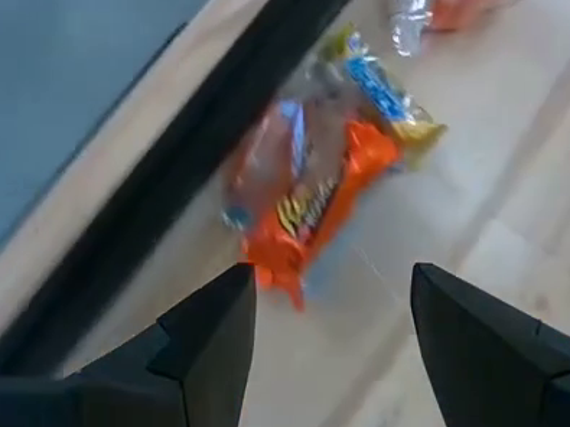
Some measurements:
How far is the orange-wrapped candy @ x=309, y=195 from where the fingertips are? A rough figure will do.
approximately 2 inches
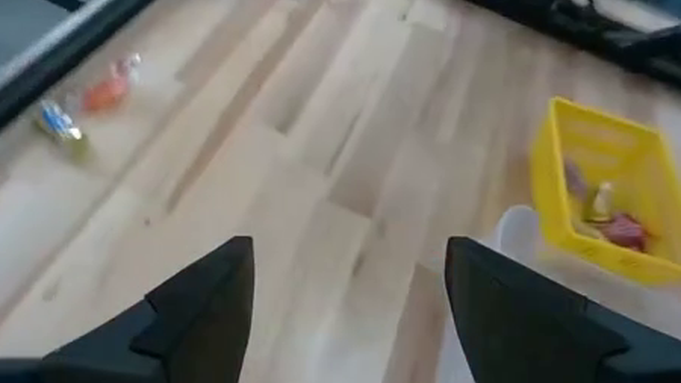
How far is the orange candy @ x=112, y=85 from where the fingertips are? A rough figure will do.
approximately 14 inches
